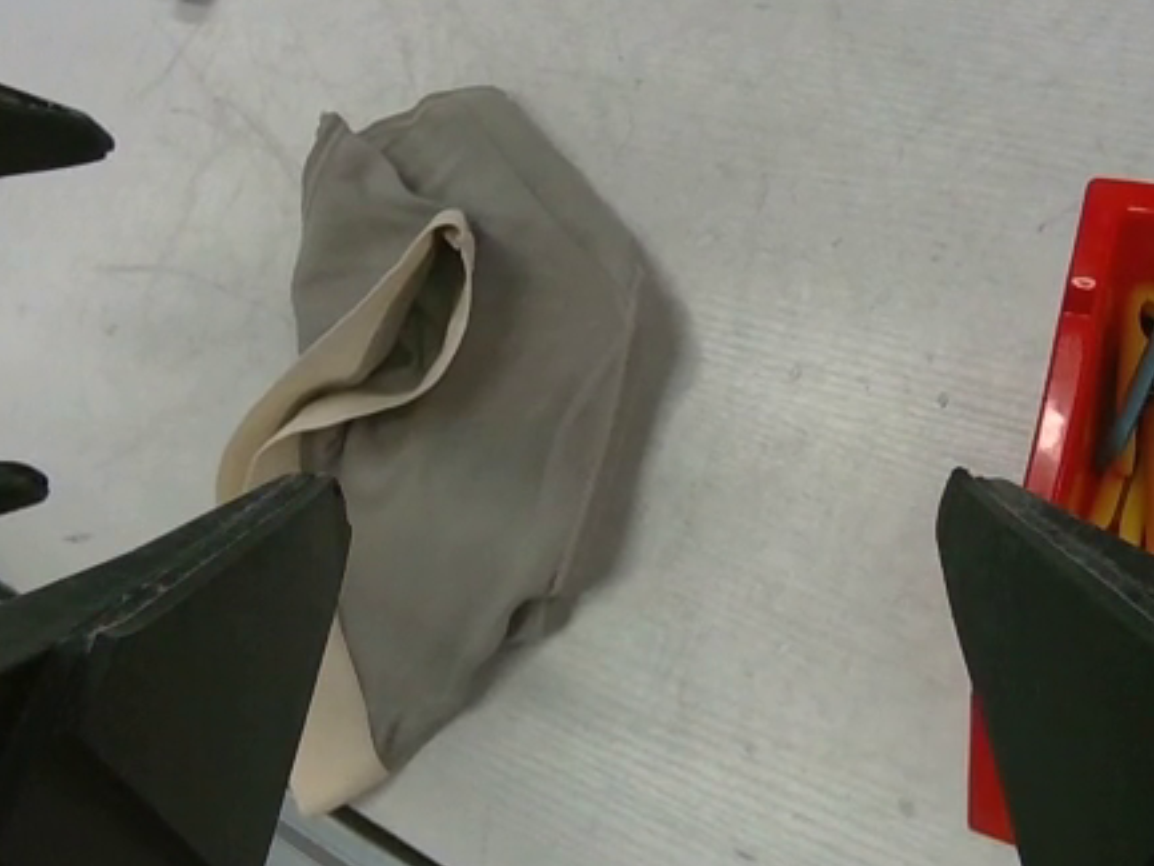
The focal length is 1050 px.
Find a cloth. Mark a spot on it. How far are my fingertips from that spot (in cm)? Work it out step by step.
Where the fingertips would meet: at (621, 483), depth ≈ 14.9 cm
Cloth: at (467, 281), depth ≈ 39.7 cm
Ahead = object depth − fingertip depth = 39.7 − 14.9 = 24.8 cm
Right of the fingertips ≈ -6.3 cm
Down from the fingertips ≈ -4.5 cm
Straight-line distance = √(ahead² + right² + down²) = √(24.8² + (-6.3)² + (-4.5)²) = 26.0 cm
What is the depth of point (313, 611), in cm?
14.2
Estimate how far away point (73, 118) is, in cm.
23.7
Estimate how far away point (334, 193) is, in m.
0.44
